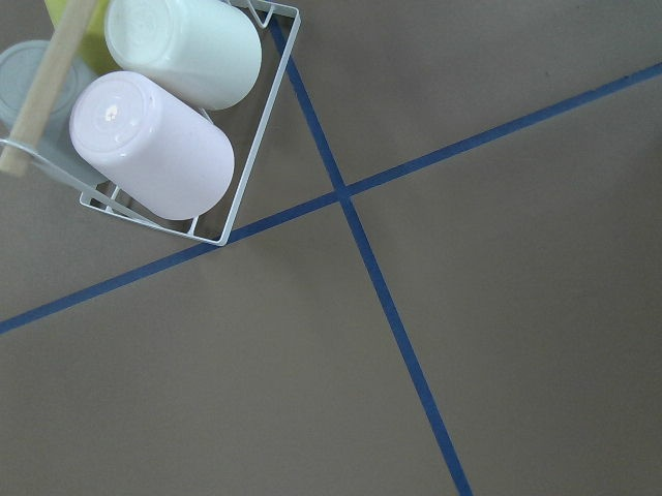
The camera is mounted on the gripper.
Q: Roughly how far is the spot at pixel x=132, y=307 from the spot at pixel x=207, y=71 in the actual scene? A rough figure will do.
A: 21 centimeters.
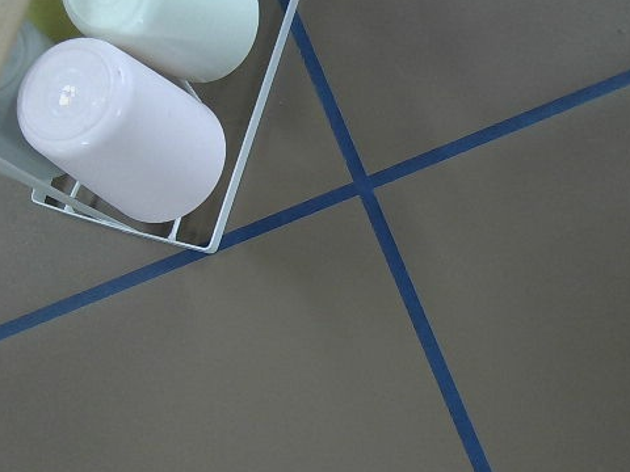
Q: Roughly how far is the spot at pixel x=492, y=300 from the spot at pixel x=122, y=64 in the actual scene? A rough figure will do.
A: 26 centimeters.
